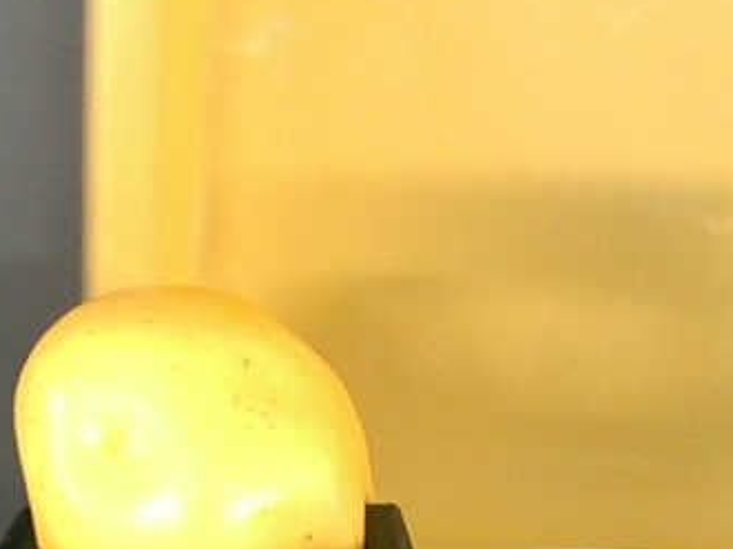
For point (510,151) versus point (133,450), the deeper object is point (510,151).
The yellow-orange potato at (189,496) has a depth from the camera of 13 centimeters.
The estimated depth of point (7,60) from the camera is 21 centimeters.
